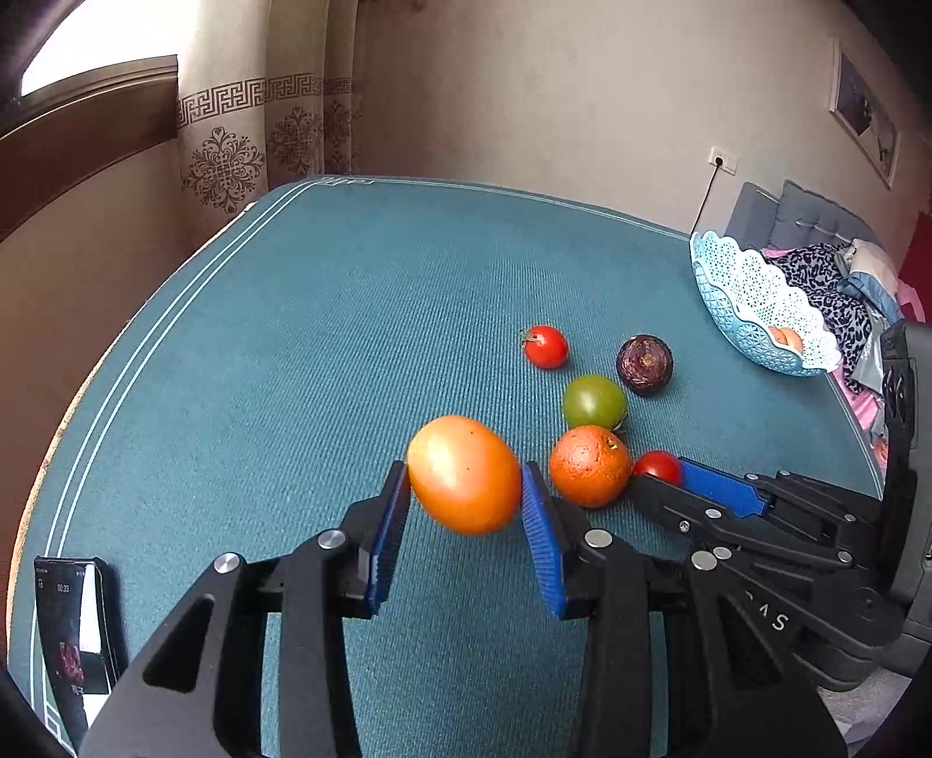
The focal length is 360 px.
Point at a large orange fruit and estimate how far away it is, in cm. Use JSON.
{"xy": [464, 474], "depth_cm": 11.0}
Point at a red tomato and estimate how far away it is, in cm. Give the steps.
Location: (545, 346)
Endpoints: (533, 326), (557, 367)
Span in the image = √((557 - 533)² + (367 - 326)²) = 48 px
Real span ≈ 2.9 cm
Depth = focal length · real span / span in the image = 360 · 2.9 / 48 = 21.8 cm
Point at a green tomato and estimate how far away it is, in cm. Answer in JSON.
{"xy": [593, 398], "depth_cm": 17.3}
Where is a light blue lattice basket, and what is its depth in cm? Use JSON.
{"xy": [745, 293], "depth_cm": 33.6}
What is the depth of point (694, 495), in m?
0.120
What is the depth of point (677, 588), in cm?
6.0
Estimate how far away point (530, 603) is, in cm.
13.0
